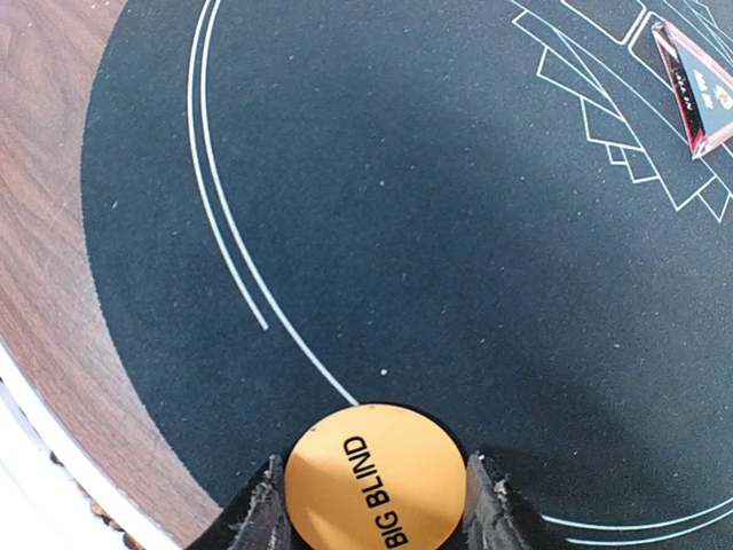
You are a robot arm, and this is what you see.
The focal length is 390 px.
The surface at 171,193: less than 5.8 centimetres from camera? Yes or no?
No

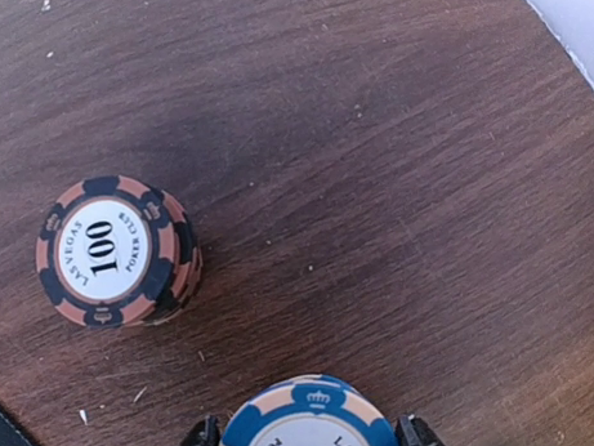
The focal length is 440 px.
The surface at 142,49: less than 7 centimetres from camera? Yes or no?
No

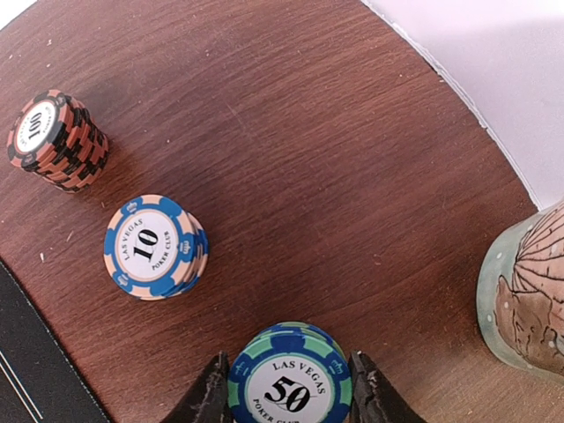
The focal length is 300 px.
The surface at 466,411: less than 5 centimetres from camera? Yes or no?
No

